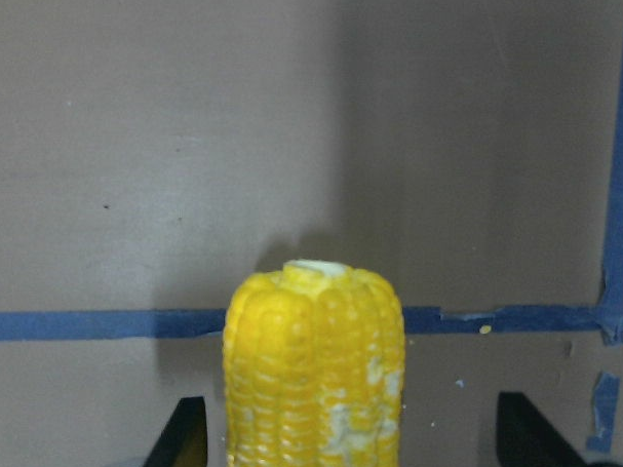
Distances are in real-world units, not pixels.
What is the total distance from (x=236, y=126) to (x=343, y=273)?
6.0 cm

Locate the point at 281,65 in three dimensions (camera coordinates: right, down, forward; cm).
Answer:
(-0.9, -5.3, 15.0)

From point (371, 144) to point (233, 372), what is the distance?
0.271 ft

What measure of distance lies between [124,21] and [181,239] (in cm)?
6.9

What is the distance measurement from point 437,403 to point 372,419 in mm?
61

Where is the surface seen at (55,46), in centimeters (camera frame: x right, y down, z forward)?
(-7.8, -5.7, 14.5)

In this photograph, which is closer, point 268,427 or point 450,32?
point 268,427

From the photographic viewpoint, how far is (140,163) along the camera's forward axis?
0.152 m

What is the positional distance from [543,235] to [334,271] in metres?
0.082

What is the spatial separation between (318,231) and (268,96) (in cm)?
4.6

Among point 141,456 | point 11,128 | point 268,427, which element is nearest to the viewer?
point 268,427

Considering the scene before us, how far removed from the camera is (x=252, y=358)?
12.1cm

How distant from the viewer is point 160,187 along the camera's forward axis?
0.154m

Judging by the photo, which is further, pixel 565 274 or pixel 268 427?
pixel 565 274

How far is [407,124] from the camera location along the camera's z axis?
15.5cm

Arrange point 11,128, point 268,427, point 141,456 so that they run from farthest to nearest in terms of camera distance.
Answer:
point 141,456 → point 11,128 → point 268,427

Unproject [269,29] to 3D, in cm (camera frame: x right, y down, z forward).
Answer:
(-1.3, -6.3, 14.8)

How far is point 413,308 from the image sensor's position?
16.6 centimetres

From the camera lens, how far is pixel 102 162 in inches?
5.96

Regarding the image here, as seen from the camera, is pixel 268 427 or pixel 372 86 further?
pixel 372 86

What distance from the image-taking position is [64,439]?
0.166 meters

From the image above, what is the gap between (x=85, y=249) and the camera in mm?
156

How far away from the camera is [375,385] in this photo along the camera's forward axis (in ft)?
0.397
